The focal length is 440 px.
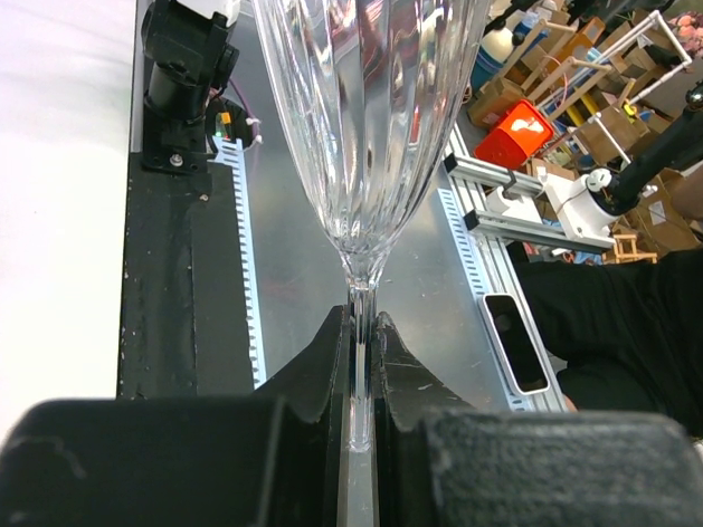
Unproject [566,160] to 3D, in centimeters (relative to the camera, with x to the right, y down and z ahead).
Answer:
(137.3, -66.2, 276.2)

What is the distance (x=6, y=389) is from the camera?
322mm

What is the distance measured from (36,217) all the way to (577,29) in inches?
148.30

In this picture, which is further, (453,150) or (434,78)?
(453,150)

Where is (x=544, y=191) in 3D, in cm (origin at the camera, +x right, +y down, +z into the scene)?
(40.4, -15.1, 90.3)

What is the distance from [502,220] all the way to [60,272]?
0.64 m

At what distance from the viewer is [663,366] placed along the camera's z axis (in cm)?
80.6

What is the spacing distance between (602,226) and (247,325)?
0.76 metres

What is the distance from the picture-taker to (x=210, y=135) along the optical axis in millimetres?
538

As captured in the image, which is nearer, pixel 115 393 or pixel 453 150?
pixel 115 393

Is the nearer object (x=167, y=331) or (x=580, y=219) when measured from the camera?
(x=167, y=331)

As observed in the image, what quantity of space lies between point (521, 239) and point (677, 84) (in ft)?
9.59

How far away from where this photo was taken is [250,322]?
0.45 meters

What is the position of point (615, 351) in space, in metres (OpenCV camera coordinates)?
(0.509, 0.169, 0.828)

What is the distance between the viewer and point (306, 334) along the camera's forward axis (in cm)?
47.3

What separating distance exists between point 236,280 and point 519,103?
253.7cm

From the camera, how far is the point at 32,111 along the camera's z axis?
17.27 inches

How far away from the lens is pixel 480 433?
1.27 inches

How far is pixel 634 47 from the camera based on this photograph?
9.910 feet

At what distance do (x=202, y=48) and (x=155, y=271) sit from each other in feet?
0.72

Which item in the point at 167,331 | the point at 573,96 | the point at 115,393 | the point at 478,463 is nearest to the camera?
the point at 478,463

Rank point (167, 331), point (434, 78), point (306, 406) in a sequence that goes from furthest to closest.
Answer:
point (167, 331), point (434, 78), point (306, 406)

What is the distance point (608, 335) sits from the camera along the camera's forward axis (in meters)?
0.84
